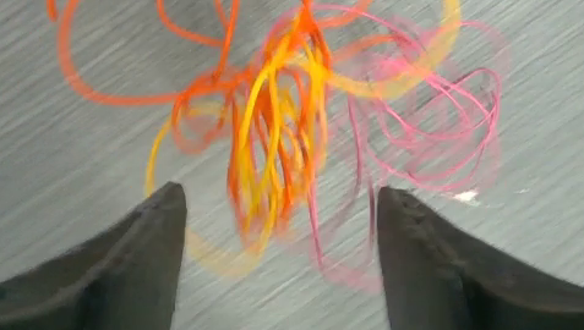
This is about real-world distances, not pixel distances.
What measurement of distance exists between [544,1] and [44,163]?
254 mm

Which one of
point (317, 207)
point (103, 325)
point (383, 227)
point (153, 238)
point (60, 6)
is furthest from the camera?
point (317, 207)

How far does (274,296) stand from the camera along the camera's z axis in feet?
0.95

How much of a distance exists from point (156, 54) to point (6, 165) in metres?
0.09

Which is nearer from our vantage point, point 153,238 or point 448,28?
point 153,238

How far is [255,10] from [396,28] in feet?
0.22

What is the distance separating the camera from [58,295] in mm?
74

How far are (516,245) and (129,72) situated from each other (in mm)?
229

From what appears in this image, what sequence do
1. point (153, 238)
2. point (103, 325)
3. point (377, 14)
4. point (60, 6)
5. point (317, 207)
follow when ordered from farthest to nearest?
1. point (317, 207)
2. point (377, 14)
3. point (60, 6)
4. point (153, 238)
5. point (103, 325)

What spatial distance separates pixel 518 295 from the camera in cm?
7.2

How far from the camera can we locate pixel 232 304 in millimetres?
288

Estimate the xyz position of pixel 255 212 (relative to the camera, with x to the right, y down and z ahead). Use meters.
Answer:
(-0.019, 0.023, 0.271)

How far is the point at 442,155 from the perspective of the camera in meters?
0.28

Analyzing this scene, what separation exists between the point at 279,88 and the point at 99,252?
0.544 ft

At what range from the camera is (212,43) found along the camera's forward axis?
24.0cm

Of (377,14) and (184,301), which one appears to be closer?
(377,14)

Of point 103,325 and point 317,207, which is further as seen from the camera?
point 317,207

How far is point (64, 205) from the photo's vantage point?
25.6cm

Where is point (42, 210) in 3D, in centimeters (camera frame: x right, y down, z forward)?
(-11.9, 2.2, 25.5)

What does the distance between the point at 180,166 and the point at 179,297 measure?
0.07 metres

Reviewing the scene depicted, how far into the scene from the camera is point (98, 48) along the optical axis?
23.3cm

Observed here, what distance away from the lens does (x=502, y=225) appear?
29.7 centimetres

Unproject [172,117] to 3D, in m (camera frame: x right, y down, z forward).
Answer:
(-0.056, -0.022, 0.249)
